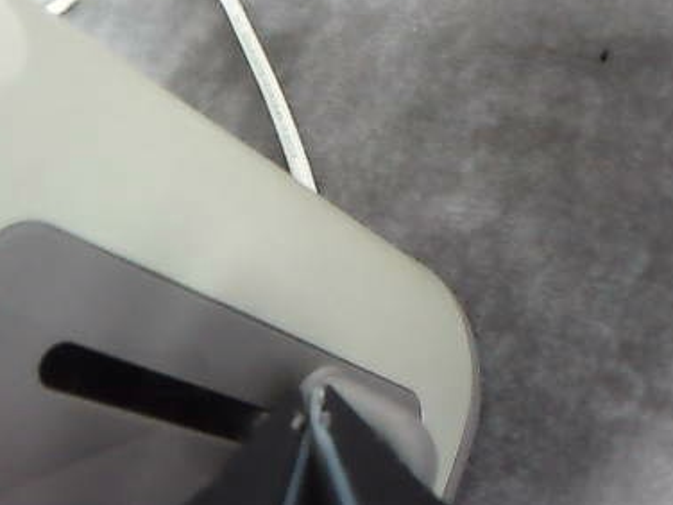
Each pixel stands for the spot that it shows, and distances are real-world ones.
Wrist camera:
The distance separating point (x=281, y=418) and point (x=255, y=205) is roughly 1.6 inches.
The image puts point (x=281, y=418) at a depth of 4.6 inches.
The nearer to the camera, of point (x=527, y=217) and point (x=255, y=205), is point (x=255, y=205).
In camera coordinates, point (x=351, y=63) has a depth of 11.9 inches.
